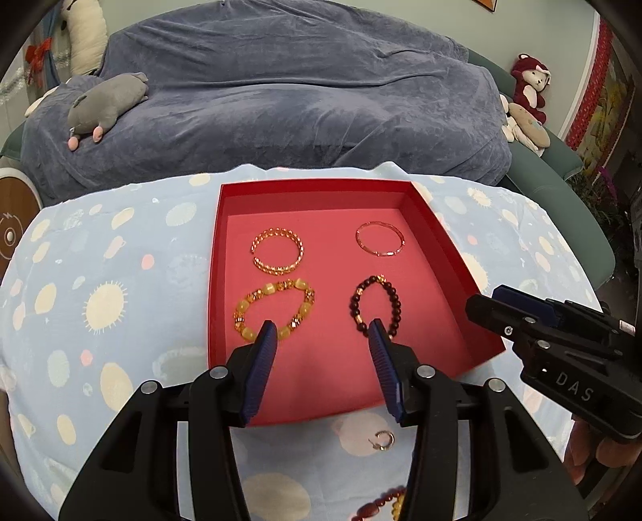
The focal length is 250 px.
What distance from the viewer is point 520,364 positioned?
20.8 cm

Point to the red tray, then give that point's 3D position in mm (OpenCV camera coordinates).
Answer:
(454, 255), at (142, -5, 239)

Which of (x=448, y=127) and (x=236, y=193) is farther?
(x=448, y=127)

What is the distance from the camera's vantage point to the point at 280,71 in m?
0.836

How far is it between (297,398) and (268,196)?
0.218 metres

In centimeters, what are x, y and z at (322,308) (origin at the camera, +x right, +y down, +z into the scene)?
(0.1, 4.5, 23.0)

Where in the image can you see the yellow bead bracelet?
(274, 308)

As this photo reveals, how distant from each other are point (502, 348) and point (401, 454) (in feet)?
0.426

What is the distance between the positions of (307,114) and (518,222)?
0.670m

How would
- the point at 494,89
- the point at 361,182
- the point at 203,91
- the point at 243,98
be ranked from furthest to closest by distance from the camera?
the point at 494,89, the point at 203,91, the point at 243,98, the point at 361,182

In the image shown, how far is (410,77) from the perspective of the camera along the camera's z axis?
2.956 ft

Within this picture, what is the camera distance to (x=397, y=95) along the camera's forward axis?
3.021 feet

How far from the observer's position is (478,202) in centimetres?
40.2

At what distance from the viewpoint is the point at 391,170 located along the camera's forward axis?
38.0 centimetres

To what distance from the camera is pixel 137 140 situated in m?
0.569

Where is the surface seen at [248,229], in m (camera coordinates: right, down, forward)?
(-0.085, -0.037, 0.278)

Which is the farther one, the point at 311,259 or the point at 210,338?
the point at 311,259

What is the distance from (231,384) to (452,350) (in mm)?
223

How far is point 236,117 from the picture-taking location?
640mm
